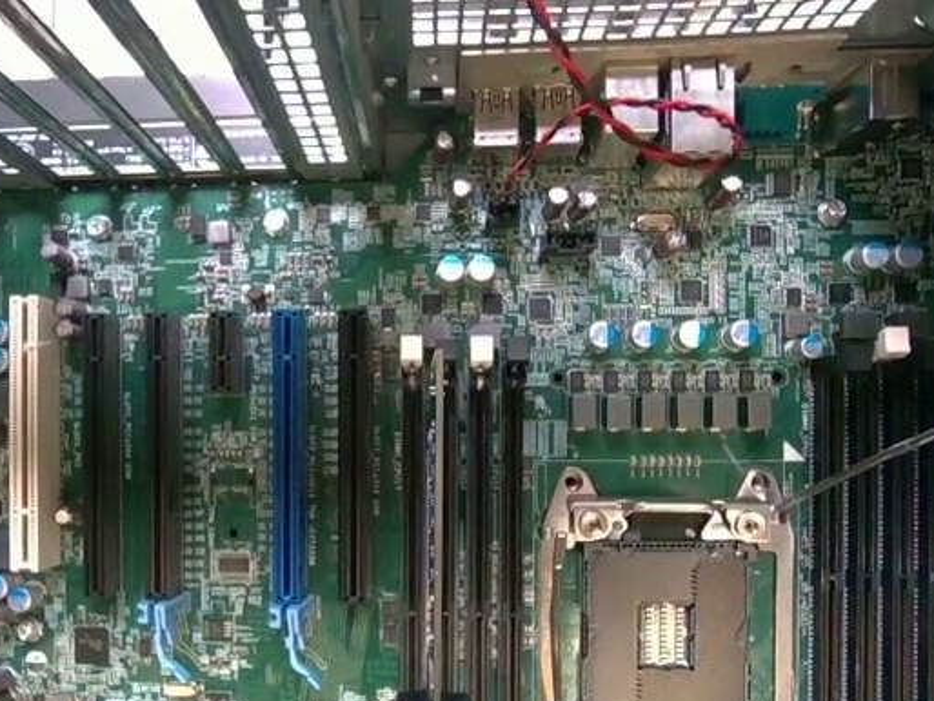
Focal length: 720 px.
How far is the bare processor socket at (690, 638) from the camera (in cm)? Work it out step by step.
Real span ≈ 7.8 cm
Opposite edges: (538, 638), (793, 638)
Apparent span = 793 - 538 = 255 px
Distance from the camera = focal length · real span / apparent span = 720 · 7.8 / 255 = 22.0 cm
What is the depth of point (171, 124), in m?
0.192
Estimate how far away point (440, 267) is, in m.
0.218
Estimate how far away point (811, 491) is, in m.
0.197
